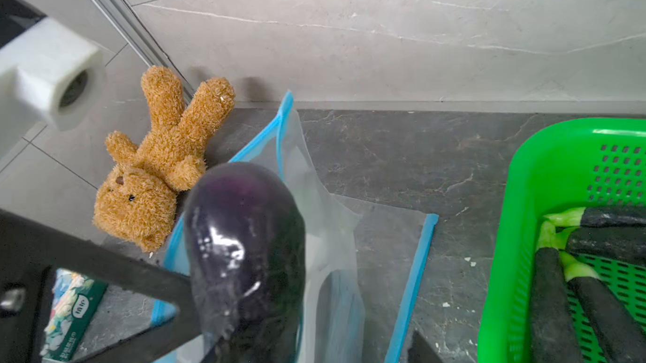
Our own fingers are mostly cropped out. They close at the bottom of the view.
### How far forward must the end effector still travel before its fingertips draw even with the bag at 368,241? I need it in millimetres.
about 259 millimetres

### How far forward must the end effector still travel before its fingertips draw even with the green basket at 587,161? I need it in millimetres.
about 207 millimetres

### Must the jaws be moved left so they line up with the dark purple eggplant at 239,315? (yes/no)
yes

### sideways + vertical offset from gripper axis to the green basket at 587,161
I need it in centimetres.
right 24.4 centimetres and down 3.6 centimetres

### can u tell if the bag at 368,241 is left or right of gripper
right

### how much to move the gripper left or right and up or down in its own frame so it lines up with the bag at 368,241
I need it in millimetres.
right 52 millimetres and down 166 millimetres

